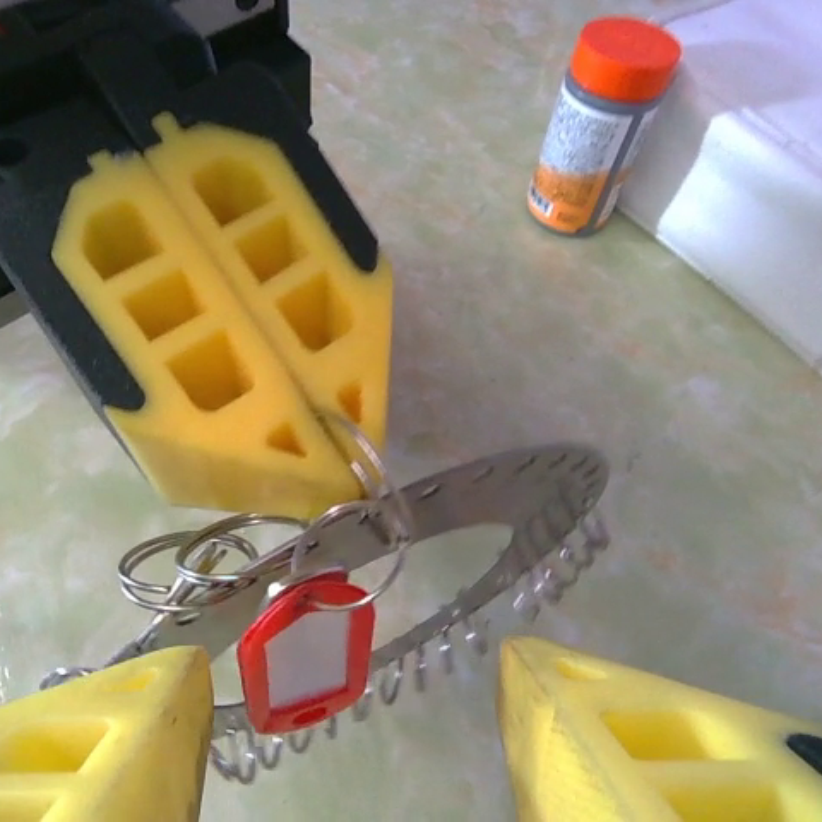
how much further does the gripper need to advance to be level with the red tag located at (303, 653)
~13 mm.
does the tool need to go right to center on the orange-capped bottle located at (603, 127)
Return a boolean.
True
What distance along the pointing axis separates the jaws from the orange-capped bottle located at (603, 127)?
~312 mm.
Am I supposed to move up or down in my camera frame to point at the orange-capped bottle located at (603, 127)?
Up.
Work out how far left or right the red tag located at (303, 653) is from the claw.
Left: 8 mm.
